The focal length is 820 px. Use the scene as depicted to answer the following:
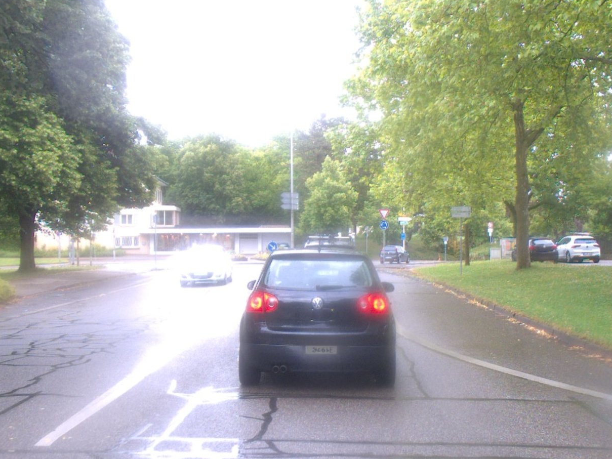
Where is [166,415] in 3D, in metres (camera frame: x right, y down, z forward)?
(-1.27, 1.61, 7.46)

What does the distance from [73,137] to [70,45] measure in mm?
24007

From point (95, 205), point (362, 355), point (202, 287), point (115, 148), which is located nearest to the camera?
point (362, 355)

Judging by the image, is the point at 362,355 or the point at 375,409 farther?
the point at 362,355

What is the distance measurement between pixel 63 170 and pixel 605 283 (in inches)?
870

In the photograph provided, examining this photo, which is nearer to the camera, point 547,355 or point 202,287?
point 547,355

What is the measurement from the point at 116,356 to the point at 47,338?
3346 mm

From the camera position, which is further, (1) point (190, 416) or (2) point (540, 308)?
(2) point (540, 308)

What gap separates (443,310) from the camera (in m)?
20.2

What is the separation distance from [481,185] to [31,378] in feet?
106

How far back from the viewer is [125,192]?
46284 mm

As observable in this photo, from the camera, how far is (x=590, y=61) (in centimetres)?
2428

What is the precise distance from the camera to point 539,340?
557 inches

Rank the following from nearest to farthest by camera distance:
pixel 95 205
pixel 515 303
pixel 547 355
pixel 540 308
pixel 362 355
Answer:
1. pixel 362 355
2. pixel 547 355
3. pixel 540 308
4. pixel 515 303
5. pixel 95 205

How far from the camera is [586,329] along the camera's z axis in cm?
1375

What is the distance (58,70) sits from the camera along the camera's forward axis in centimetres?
1405

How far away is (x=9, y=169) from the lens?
108ft

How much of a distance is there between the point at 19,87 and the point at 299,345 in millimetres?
8630

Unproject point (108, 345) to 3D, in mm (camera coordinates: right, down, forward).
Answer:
(-3053, 1718, 12728)

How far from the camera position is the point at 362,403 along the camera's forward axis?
810cm

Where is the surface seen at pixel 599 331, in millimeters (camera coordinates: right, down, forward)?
(4834, 1595, 13292)

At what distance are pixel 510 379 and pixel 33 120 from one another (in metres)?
29.2

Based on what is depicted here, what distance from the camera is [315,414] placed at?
25.5ft
